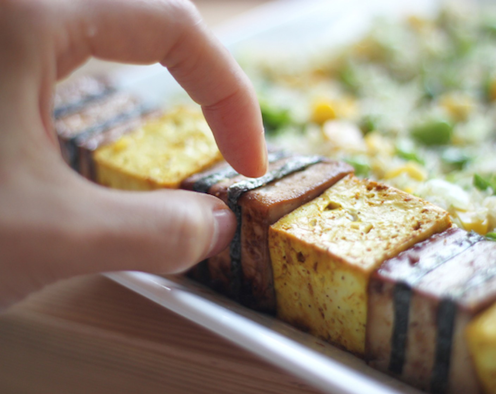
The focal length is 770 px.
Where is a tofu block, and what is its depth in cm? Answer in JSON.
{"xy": [343, 254], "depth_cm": 18.2}
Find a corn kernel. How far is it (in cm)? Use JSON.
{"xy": [408, 170], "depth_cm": 23.8}
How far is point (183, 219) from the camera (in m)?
0.164
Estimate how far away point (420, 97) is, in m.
0.330
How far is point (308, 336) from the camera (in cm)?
19.5
